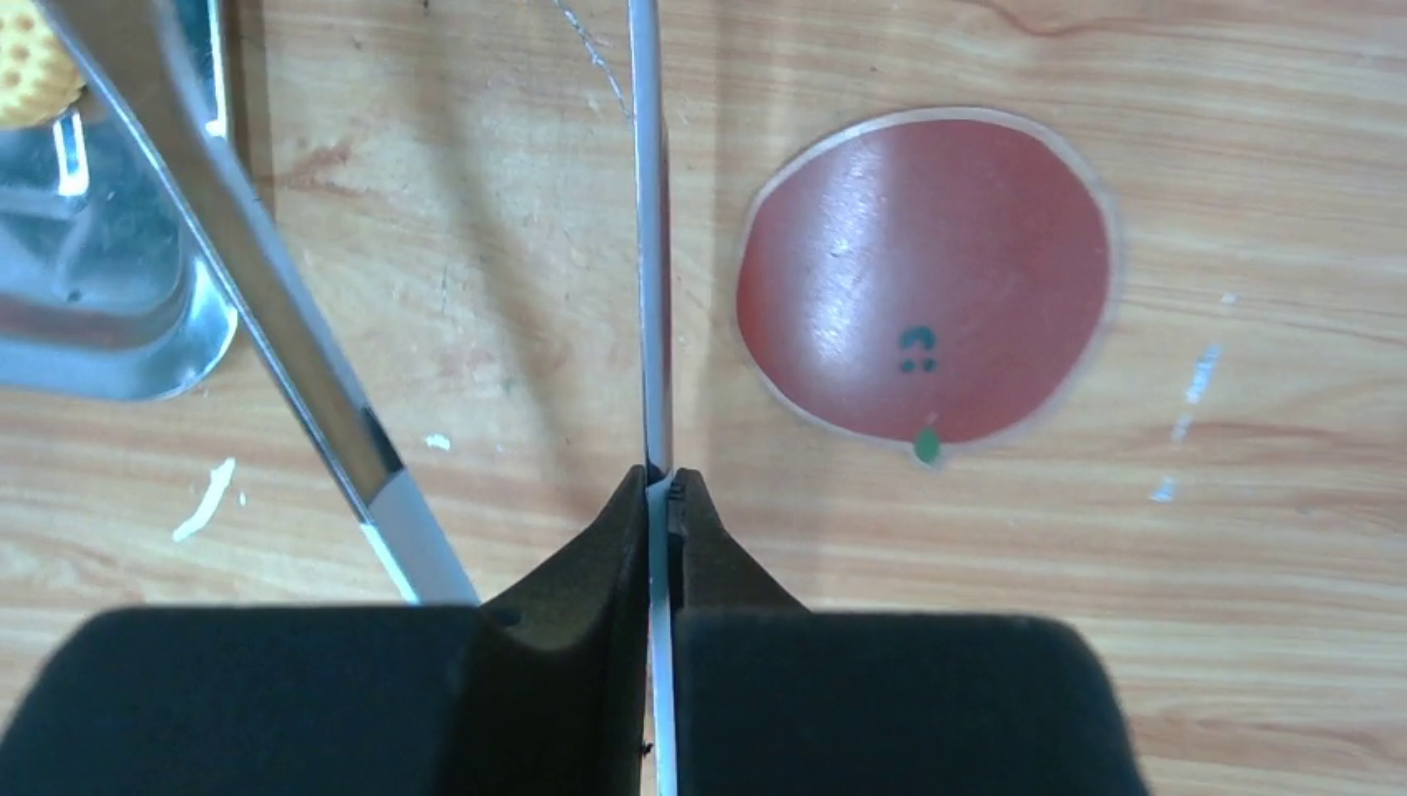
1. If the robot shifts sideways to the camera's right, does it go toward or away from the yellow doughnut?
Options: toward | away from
away from
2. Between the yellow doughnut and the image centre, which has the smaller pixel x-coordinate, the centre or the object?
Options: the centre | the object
the object
